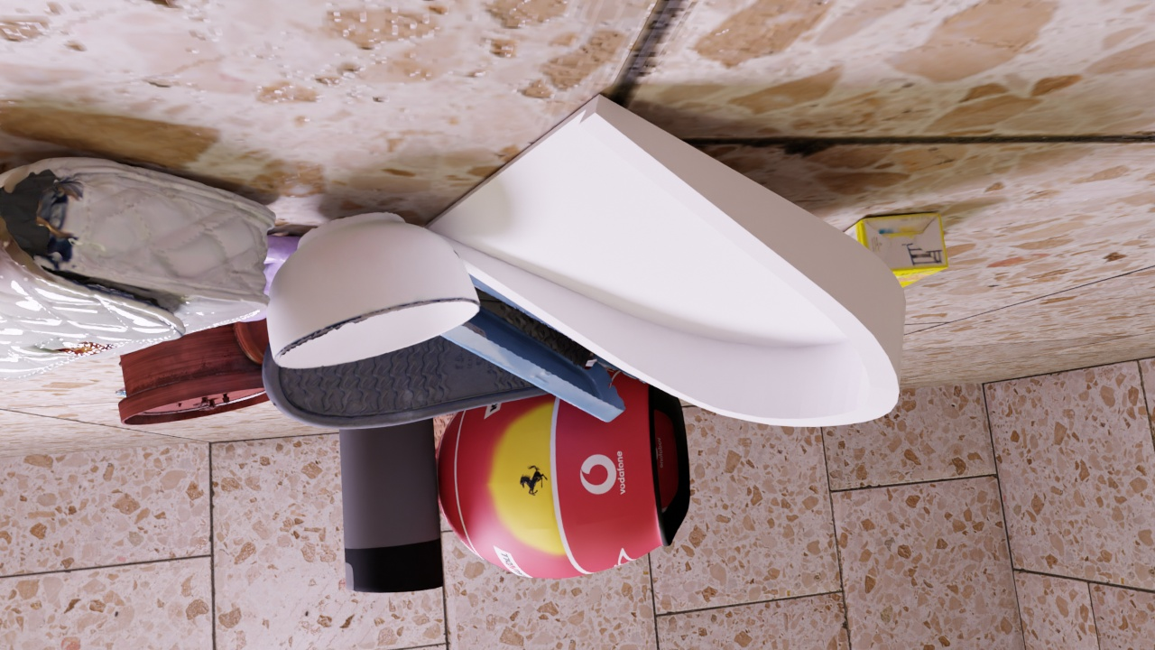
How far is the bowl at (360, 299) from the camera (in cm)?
45.5
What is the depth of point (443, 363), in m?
0.594
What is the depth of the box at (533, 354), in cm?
60.0
